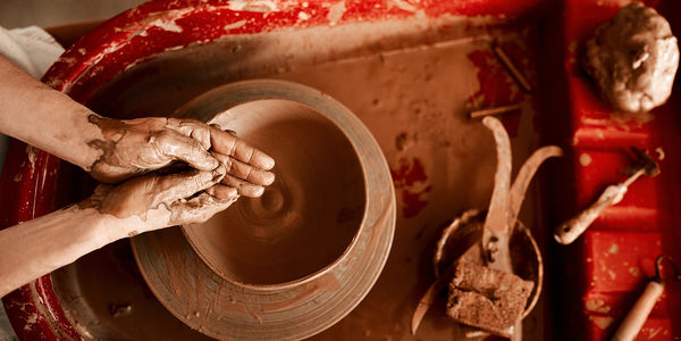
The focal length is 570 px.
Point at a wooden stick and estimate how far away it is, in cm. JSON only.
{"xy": [494, 110], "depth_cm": 62.4}
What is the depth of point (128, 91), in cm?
58.9
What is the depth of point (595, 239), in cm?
55.9
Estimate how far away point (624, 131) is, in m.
0.590
